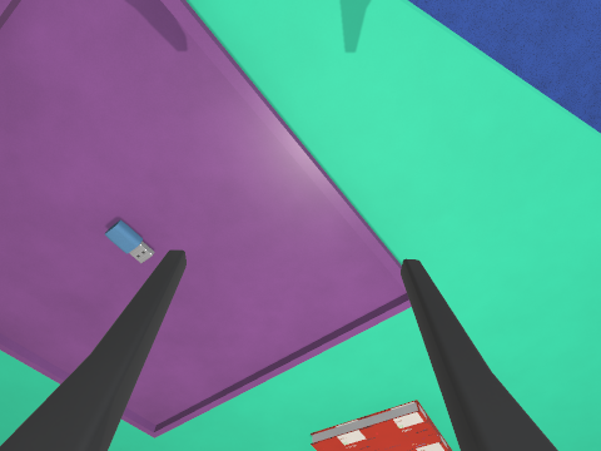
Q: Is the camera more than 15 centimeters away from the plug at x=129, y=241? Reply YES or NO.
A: YES
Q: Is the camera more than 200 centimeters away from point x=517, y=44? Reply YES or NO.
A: NO
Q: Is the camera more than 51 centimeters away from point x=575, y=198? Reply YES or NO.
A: NO
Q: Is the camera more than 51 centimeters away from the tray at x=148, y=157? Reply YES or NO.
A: NO
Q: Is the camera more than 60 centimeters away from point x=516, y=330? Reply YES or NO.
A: NO
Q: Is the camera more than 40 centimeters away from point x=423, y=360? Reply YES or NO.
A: NO
